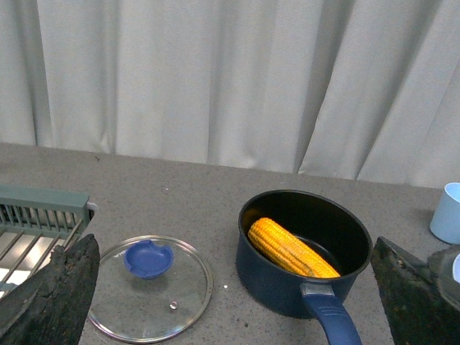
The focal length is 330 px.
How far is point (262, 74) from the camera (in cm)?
60.6
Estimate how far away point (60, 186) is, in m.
0.625
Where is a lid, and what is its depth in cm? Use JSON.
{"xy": [141, 292], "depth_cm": 42.7}
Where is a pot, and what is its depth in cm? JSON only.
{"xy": [326, 226], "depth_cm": 49.3}
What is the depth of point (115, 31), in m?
0.597
